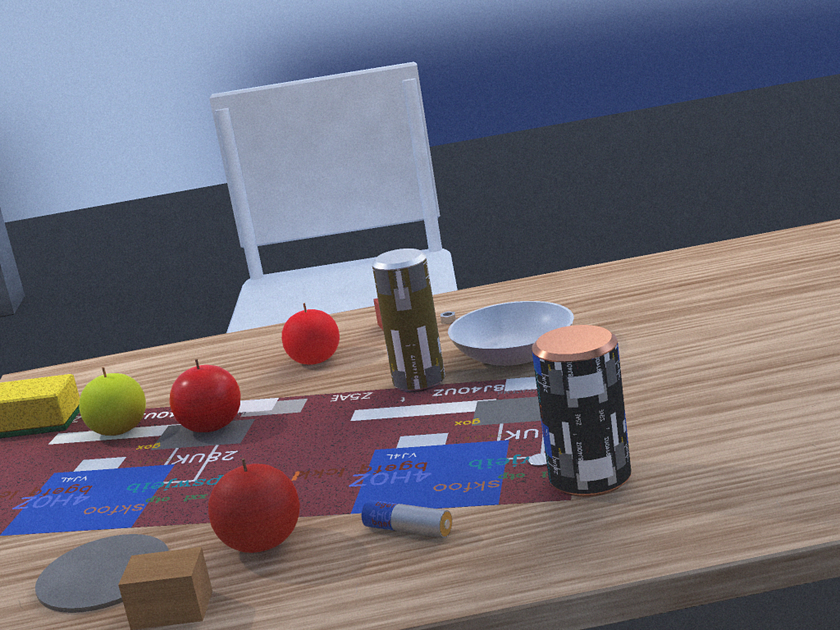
the coin @ x=538, y=460 depth estimate:
102 cm
camera range to the battery @ x=407, y=518:
93 cm
the bowl @ x=507, y=330 z distance from camera:
129 cm
nearer item, the can @ x=582, y=409 vs the surface at x=831, y=230:
the can @ x=582, y=409
direct distance the battery @ x=407, y=518–the coin @ x=538, y=460:
14 cm
estimated depth of the surface at x=111, y=540:
100 cm
